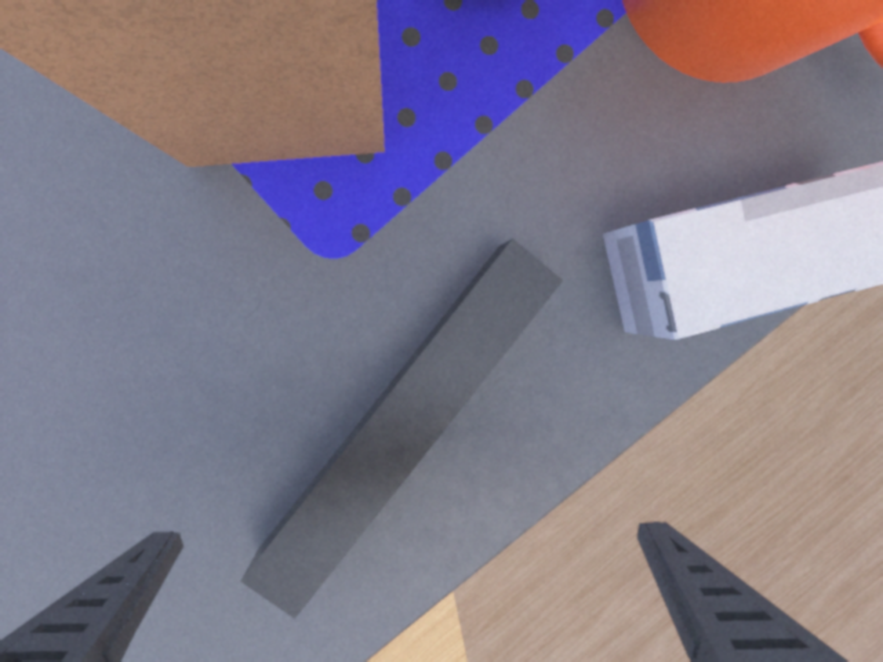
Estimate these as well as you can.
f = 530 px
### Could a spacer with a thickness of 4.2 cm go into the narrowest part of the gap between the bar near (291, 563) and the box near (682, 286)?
No

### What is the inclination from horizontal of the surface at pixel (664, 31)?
85 degrees

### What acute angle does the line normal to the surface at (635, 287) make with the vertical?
90 degrees

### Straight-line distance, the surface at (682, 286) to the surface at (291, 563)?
13.1 cm

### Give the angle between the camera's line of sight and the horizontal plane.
84 degrees

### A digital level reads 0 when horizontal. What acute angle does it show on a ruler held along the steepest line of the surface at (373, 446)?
0 degrees

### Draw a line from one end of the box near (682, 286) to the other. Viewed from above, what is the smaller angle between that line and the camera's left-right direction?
14 degrees

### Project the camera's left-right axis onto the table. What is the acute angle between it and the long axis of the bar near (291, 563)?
51 degrees

